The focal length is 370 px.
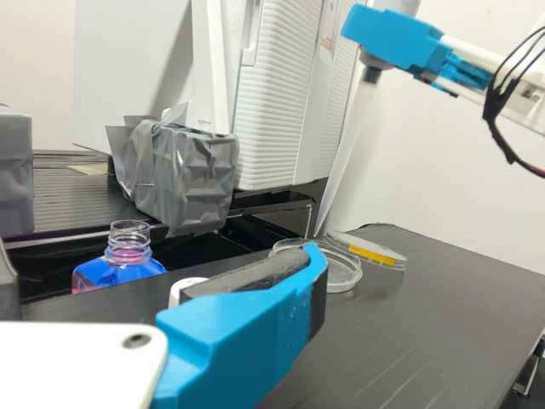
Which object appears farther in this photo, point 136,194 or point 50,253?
point 136,194

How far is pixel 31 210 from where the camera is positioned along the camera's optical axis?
357 mm

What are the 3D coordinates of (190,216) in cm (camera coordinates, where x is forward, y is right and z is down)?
(45.7, -10.1, 1.5)

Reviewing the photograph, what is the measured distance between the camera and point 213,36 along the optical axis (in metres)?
0.44

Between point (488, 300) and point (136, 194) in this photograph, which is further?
point (136, 194)

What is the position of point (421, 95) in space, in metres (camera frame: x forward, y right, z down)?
(0.675, 0.269, -0.198)

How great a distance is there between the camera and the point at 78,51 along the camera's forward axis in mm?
652

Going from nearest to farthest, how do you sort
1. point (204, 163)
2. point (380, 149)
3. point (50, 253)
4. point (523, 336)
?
point (523, 336) → point (50, 253) → point (204, 163) → point (380, 149)

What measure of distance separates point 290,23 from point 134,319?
41.2cm

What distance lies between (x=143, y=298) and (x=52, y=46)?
31.73 inches

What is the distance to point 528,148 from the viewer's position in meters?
0.59

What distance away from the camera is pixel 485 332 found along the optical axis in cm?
32.0

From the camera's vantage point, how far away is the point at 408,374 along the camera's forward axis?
0.25 meters

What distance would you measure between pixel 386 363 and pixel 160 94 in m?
0.47

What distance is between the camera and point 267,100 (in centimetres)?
49.4

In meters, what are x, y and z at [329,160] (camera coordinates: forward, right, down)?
(0.745, 0.115, -0.089)

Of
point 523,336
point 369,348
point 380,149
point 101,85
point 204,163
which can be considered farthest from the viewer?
point 380,149

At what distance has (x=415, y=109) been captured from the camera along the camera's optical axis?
68.3 centimetres

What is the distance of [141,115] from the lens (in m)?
0.55

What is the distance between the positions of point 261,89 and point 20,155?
10.92 inches

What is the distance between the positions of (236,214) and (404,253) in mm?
251

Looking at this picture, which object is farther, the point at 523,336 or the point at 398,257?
the point at 398,257

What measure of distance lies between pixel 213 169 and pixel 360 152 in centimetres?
38.4
